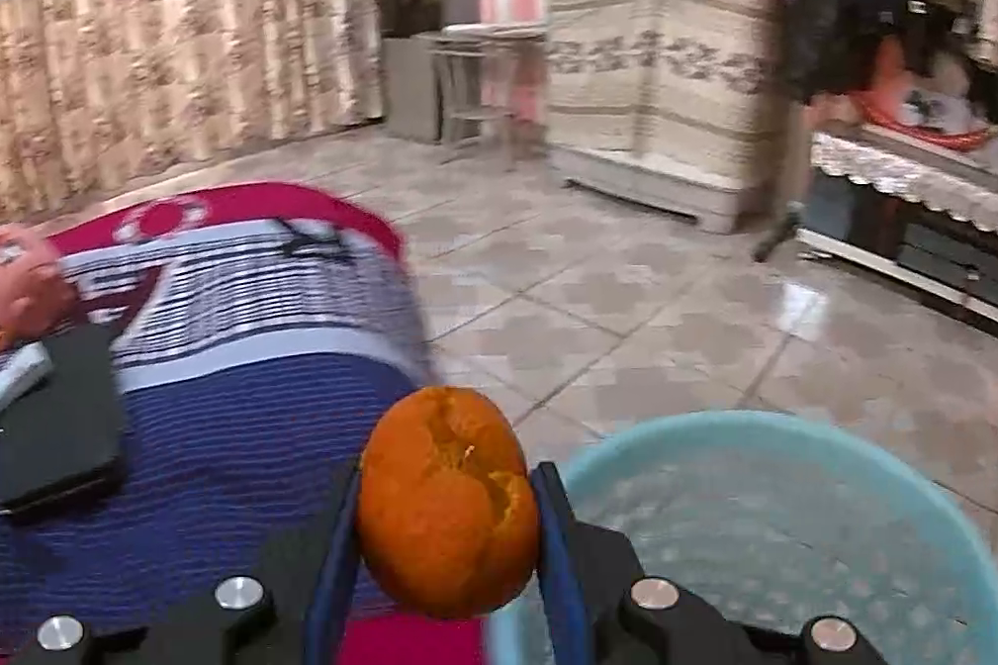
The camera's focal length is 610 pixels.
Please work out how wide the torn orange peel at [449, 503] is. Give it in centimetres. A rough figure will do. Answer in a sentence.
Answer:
I'd put it at 3 cm.
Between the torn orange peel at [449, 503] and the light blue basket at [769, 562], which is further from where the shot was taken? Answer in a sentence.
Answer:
The light blue basket is further away.
